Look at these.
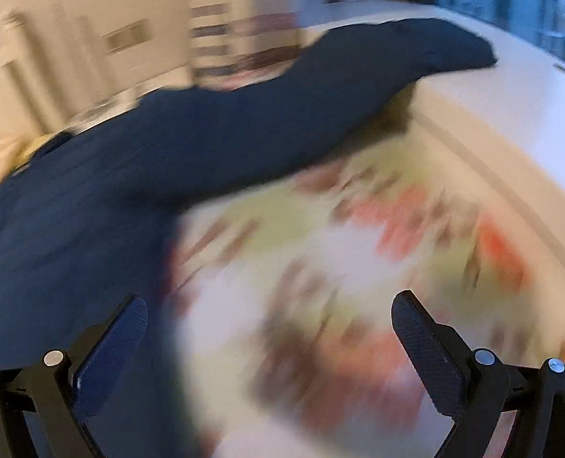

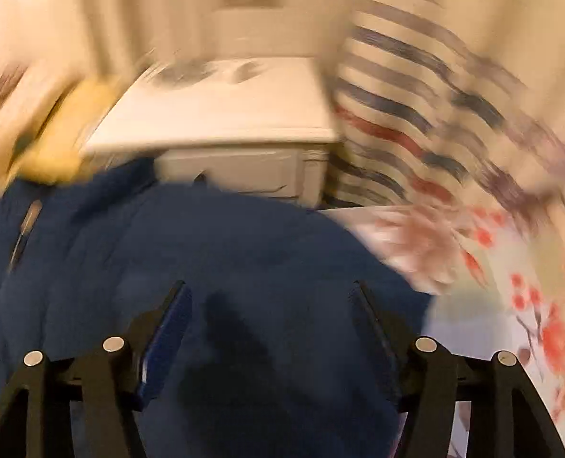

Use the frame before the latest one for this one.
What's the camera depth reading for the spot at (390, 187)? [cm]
22.8

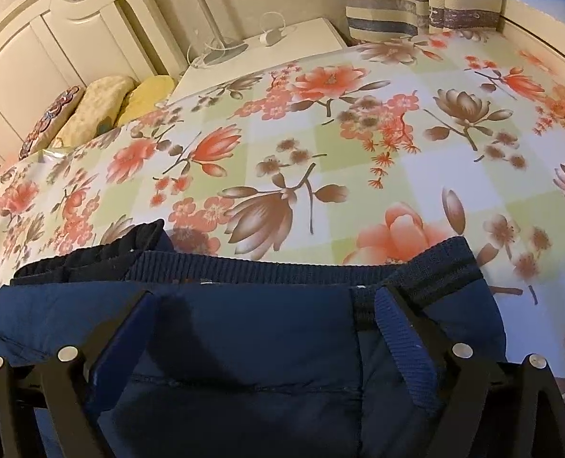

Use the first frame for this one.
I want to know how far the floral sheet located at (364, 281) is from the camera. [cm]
18.4

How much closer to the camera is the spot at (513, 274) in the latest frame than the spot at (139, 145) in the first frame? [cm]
11.8

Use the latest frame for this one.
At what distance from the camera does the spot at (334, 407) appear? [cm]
10.4

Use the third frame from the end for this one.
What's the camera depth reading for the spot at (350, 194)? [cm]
23.0

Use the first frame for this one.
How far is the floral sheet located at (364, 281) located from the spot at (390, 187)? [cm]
8.7

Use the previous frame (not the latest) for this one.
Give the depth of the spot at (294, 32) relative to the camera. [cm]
67.5

